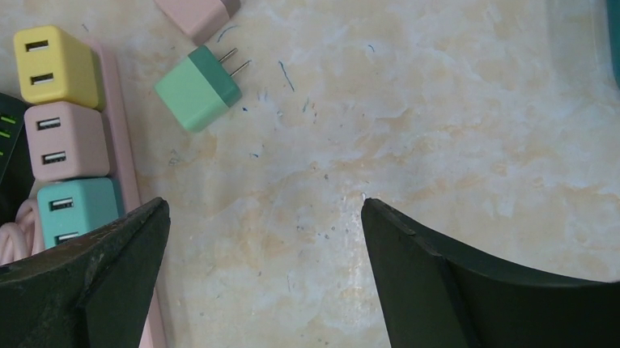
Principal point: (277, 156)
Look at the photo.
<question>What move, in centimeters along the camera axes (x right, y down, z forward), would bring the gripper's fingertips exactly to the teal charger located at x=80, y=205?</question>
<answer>(-9.7, 0.5, 2.9)</answer>
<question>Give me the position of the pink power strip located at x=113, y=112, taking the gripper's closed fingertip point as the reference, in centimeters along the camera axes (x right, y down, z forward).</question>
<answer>(-10.3, -4.9, 8.0)</answer>
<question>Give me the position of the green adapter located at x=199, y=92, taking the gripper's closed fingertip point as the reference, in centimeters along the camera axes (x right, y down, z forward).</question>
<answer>(-4.7, -6.2, 7.9)</answer>
